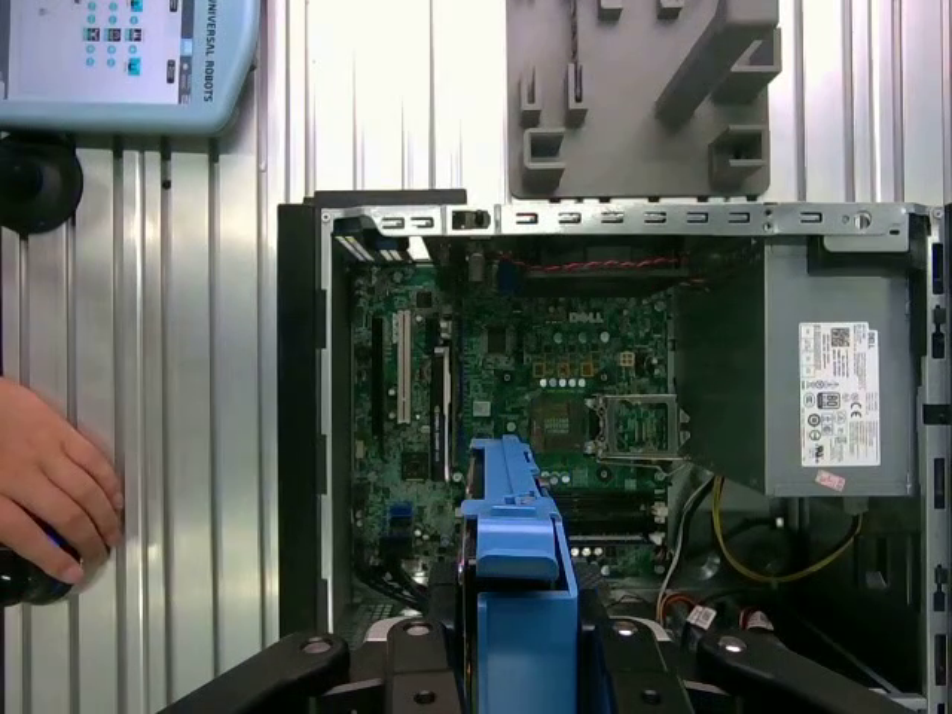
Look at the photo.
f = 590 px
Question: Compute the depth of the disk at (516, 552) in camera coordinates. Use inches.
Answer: 5.0 inches from the camera.

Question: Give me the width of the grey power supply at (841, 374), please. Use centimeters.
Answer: Maybe 15.1 centimeters.

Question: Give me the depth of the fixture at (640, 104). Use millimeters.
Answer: The fixture at (640, 104) sits about 471 millimeters away.

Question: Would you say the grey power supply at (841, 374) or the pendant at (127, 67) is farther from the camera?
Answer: The farther one is the pendant.

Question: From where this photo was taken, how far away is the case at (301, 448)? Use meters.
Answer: 0.303 meters, roughly.

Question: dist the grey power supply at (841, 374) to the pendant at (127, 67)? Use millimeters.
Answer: Just about 540 millimeters.

